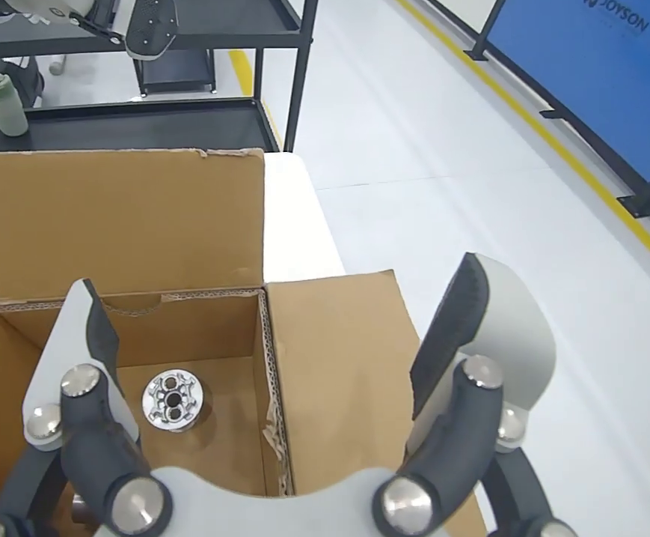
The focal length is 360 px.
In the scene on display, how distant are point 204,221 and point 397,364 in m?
0.19

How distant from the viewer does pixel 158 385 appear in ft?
1.15

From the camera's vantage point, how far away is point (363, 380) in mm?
281

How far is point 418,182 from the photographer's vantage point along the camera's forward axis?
1.58 m

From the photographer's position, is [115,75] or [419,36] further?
[419,36]

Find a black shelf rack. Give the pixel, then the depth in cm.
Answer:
[210, 4], 69.4 cm

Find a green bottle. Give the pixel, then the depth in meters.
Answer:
(1, 102), 0.762 meters

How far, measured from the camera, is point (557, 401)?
115.9cm

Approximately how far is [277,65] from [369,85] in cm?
51.9

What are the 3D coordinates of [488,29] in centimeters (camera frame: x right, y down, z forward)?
(109.6, -157.2, 235.4)

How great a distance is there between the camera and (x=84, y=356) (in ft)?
0.28

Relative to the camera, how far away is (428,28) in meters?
2.61

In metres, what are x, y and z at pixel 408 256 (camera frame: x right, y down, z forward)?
(0.290, -0.024, 1.344)

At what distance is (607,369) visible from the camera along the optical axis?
126.2 centimetres

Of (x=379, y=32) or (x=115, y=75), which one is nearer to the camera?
(x=115, y=75)

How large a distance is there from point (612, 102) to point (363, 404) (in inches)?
93.50

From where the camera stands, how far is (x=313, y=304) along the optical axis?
311 mm

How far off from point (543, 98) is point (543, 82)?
0.09m

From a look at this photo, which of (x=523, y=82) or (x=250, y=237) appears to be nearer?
(x=250, y=237)
